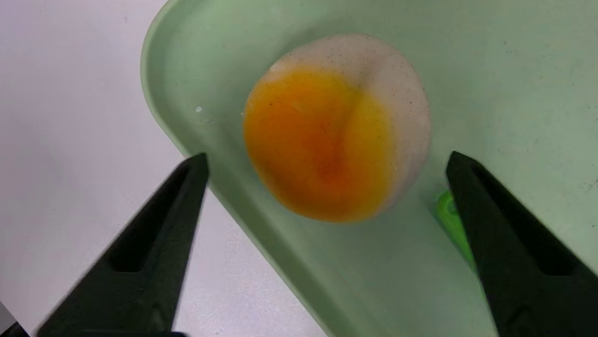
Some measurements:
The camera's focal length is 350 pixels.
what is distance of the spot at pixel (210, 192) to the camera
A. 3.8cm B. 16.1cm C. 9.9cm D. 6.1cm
B

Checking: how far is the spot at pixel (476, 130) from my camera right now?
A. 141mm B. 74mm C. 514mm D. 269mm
A

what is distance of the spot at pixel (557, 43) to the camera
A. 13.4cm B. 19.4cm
A

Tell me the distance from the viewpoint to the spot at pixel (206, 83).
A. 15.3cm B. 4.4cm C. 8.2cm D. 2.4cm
A

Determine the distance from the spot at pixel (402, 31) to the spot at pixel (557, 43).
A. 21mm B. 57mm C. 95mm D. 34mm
B

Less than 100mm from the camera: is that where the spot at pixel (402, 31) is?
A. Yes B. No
B

